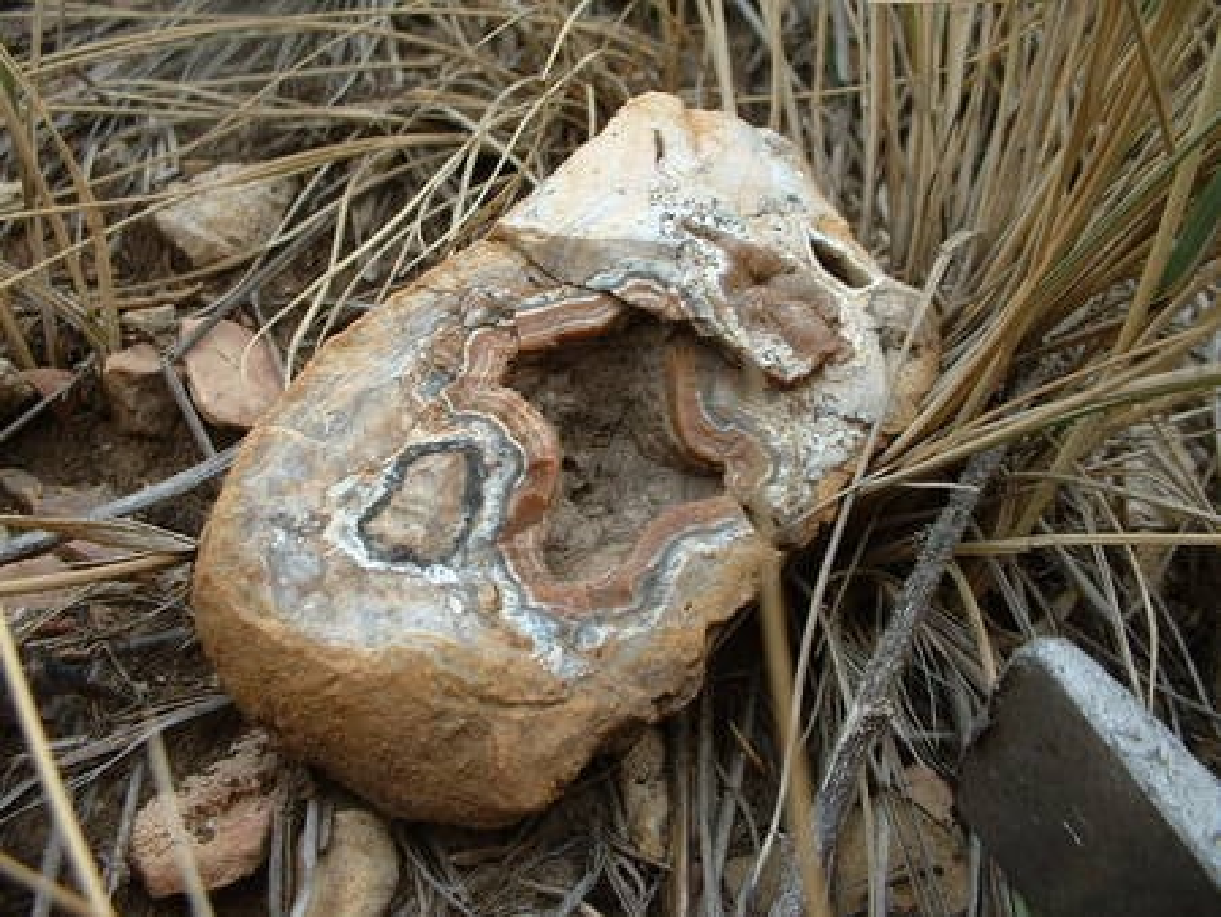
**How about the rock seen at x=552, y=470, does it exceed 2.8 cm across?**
Yes.

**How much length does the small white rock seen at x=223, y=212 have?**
2.6 cm.

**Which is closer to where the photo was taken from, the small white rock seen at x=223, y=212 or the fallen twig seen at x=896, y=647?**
The fallen twig.

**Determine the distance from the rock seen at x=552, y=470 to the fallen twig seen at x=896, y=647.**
5.8 cm.

